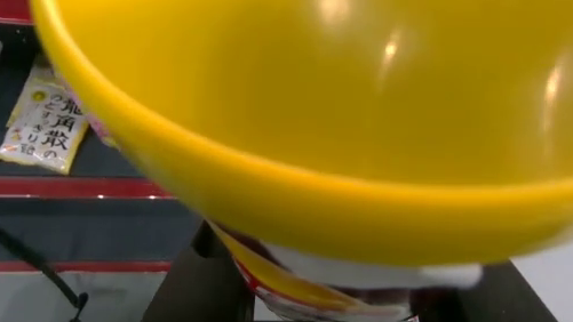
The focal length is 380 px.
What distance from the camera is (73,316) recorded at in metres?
1.027

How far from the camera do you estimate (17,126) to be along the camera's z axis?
2.284ft

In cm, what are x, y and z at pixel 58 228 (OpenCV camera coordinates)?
(-61.7, 18.5, 103.3)

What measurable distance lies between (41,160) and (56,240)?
1.445 ft

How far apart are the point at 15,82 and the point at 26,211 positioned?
43.5 centimetres

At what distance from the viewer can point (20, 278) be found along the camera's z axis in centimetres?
105.0

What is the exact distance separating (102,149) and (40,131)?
0.109 m

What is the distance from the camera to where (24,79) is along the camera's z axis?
77.5cm

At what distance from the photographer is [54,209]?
3.448 feet

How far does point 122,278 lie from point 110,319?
0.359 feet

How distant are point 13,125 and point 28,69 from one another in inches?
6.21

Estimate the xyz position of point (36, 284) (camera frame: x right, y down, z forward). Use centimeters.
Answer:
(-68.7, 34.1, 104.7)

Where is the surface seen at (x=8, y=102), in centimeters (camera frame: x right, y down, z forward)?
(-54.3, -11.6, 74.7)

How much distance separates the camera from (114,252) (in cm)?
102.3

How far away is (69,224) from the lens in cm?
104.1

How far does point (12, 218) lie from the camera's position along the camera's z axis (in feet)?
3.385

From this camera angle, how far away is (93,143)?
72.1 cm
